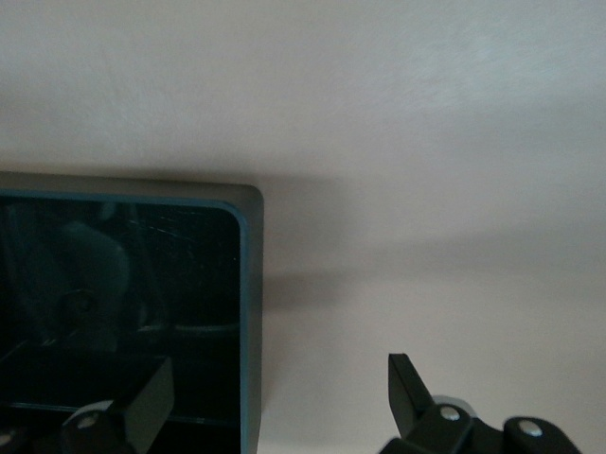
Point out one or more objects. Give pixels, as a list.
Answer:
- tray wall [251, 312]

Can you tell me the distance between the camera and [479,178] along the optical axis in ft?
0.83

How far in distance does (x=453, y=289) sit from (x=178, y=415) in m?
0.25

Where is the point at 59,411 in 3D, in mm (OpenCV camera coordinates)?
(-198, 148, 292)

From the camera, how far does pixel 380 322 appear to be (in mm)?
288

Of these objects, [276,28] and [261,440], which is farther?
[261,440]

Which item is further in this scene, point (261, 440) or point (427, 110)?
point (261, 440)

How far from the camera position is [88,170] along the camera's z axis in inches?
10.40

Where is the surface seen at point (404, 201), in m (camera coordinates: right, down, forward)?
(0.071, -0.019, 0.261)

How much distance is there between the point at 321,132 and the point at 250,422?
0.663 ft

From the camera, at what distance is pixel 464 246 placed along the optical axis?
26.7 centimetres

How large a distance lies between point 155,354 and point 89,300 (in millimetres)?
67

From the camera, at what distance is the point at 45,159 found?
0.26 meters

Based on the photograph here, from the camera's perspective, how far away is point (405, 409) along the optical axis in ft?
0.40

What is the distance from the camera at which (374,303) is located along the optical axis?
11.18 inches

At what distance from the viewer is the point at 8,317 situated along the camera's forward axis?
29.1cm

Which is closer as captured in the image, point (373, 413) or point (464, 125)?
point (464, 125)

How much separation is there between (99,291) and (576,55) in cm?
37.0
